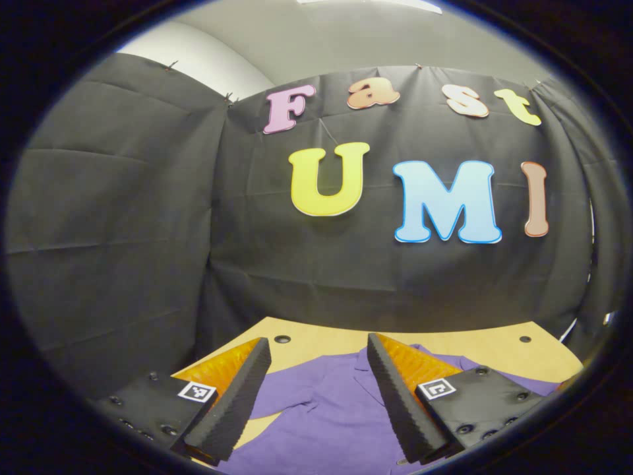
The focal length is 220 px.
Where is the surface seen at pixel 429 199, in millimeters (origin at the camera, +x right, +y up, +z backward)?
(408, 158, -675)

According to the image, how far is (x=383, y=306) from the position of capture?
732mm

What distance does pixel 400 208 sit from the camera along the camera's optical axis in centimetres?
72.7

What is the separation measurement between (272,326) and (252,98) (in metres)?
1.557

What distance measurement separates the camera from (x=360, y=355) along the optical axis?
0.534 metres

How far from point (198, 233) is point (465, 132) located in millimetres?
1462

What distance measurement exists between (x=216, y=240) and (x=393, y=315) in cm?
97.7

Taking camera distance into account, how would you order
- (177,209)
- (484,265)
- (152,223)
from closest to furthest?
1. (484,265)
2. (152,223)
3. (177,209)

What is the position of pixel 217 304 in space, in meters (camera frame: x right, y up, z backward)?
(-0.568, -0.433, -1.064)

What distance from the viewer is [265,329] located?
74.4cm

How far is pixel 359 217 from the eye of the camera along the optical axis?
790mm

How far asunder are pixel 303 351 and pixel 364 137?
3.185ft

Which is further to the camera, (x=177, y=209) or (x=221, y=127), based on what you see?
(x=221, y=127)

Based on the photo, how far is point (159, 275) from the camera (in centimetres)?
80.9

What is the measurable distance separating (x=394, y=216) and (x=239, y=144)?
38.80 inches

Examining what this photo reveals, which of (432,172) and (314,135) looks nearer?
(432,172)

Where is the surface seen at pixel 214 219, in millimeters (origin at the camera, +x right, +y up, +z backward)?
(-580, 120, -1101)

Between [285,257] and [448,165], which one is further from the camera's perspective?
[285,257]

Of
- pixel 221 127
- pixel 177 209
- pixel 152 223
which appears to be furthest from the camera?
pixel 221 127

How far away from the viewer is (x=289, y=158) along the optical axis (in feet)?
3.083

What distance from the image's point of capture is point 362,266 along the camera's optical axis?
775 millimetres

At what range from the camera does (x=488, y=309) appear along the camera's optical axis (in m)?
0.562

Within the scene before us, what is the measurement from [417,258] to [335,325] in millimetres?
451
